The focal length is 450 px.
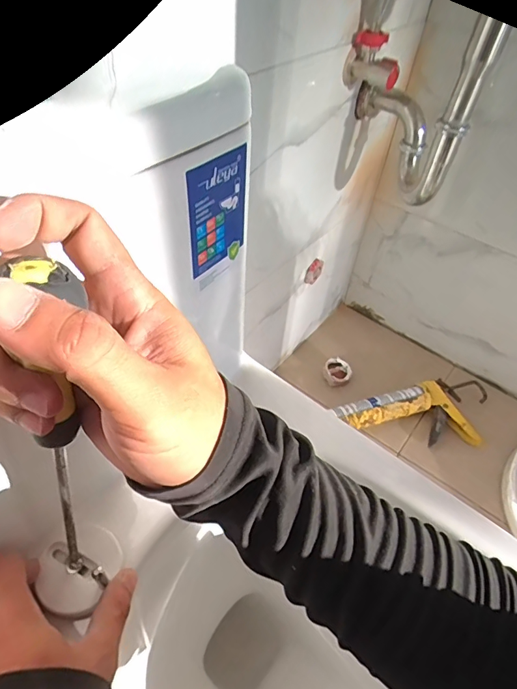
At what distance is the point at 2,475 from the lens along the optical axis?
0.26 m

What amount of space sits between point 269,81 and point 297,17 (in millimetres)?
66

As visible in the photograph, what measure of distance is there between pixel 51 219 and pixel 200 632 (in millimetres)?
433

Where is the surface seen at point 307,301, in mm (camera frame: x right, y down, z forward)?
(100, -88, 909)

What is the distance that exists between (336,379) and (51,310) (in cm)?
81.6

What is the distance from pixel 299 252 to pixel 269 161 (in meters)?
0.23

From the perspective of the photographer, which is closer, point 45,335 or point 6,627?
point 45,335

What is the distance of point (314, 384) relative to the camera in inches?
37.67

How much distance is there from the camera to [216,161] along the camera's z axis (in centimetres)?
28.0

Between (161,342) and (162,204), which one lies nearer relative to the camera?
(161,342)

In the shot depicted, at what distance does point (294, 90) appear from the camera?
513 millimetres

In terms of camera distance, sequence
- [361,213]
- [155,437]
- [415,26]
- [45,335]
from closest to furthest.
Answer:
[45,335] → [155,437] → [415,26] → [361,213]

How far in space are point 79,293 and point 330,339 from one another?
2.969ft

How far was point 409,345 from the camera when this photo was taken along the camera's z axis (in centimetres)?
104.6

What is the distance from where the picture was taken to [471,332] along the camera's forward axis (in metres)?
0.95

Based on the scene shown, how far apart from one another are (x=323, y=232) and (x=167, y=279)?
1.835ft

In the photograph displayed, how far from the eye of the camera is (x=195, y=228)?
289 mm

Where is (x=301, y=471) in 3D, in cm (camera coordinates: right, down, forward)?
(2.1, 6.3, 21.9)

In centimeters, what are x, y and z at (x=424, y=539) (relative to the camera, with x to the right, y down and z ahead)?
(9.4, 11.1, 25.2)

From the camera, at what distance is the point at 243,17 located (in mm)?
401

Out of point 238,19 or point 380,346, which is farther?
point 380,346

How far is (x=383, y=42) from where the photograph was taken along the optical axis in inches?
22.52

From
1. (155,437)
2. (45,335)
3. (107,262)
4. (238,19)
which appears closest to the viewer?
(45,335)
